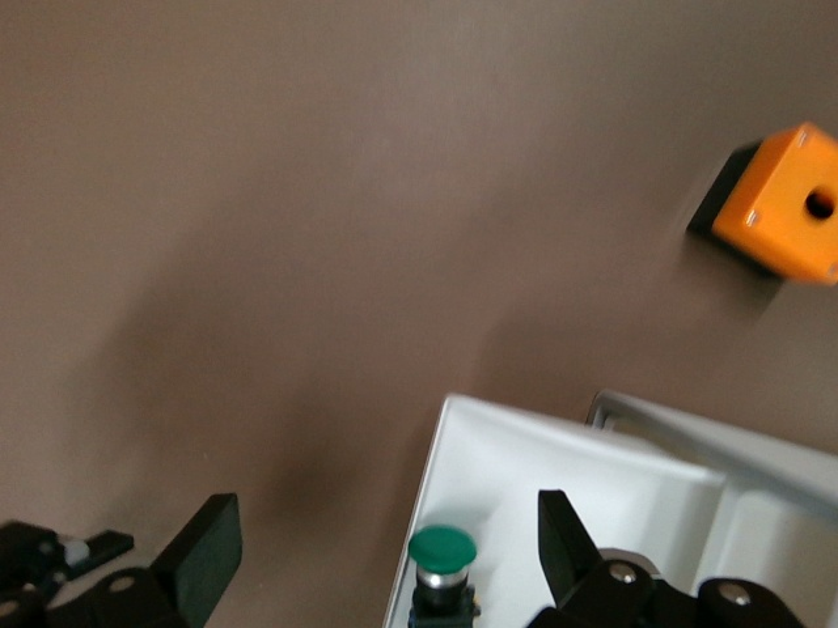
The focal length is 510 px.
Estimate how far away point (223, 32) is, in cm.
34.4
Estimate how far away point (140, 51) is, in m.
0.34
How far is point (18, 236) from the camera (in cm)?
34.8
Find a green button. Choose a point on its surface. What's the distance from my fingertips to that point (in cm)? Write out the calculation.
Where the fingertips would meet: at (388, 500), depth ≈ 16.4 cm
Green button: at (440, 550), depth ≈ 27.9 cm
Forward = object depth - fingertip depth = 27.9 - 16.4 = 11.5 cm
Right of the fingertips ≈ 2.1 cm
Down from the fingertips ≈ 7.0 cm
Distance = sqrt(forward^2 + right^2 + down^2) = sqrt(11.5^2 + 2.1^2 + 7.0^2) = 13.6 cm
